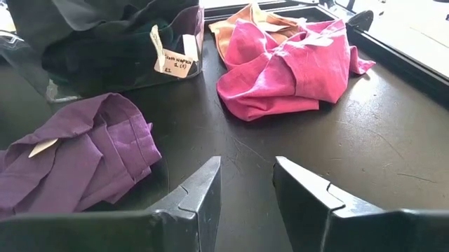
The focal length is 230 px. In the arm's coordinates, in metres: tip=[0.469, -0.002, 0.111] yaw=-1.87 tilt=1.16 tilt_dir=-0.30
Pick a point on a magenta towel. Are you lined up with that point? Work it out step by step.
Magenta towel: at (287, 66)
Spot straight below the gripper: (242, 245)
Offset right in the image ≈ 0.060 m
Offset up in the image ≈ 0.184 m
Image right, in the arm's axes = (cos(yaw), sin(yaw)) = (cos(-1.87), sin(-1.87)) = (-0.295, -0.956)
Image up, in the arm's axes = (-sin(yaw), cos(yaw)) = (0.956, -0.295)
Move = offset right × image right + offset up × image up = 0.060 × (-0.295, -0.956) + 0.184 × (0.956, -0.295) = (0.158, -0.112) m
Target = tip + move = (0.469, -0.002) + (0.158, -0.112) = (0.627, -0.114) m
Length of the move = √(0.158² + (-0.112)²) = 0.194 m
Lined up (within 0.02 m)? 0.194 ≥ 0.02, so no
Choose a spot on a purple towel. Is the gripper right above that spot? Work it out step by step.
Purple towel: at (77, 150)
Spot straight below the gripper: (242, 245)
Offset right in the image ≈ -0.149 m
Offset up in the image ≈ 0.066 m
Image right, in the arm's axes = (cos(yaw), sin(yaw)) = (cos(-1.87), sin(-1.87)) = (-0.295, -0.956)
Image up, in the arm's axes = (-sin(yaw), cos(yaw)) = (0.956, -0.295)
Move = offset right × image right + offset up × image up = -0.149 × (-0.295, -0.956) + 0.066 × (0.956, -0.295) = (0.107, 0.123) m
Target = tip + move = (0.469, -0.002) + (0.107, 0.123) = (0.576, 0.121) m
Length of the move = √(0.107² + 0.123²) = 0.163 m
Lined up (within 0.02 m)? 0.163 ≥ 0.02, so no
